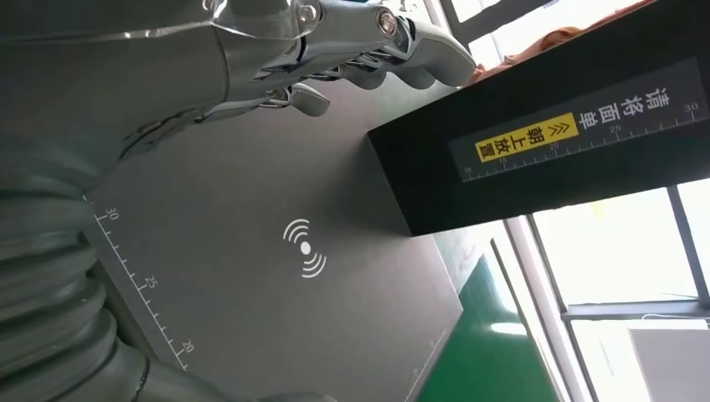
[request] What's the spatial distance between the spot at (290, 387) and the spot at (187, 135) in cm? Just the number.
[reply] 15.5
[request] is the spot at (290, 387) further away than 10 cm from cam
[reply] Yep
[request] Let me know the depth of the spot at (187, 135). In cm, please. Just the number.
[reply] 19.5
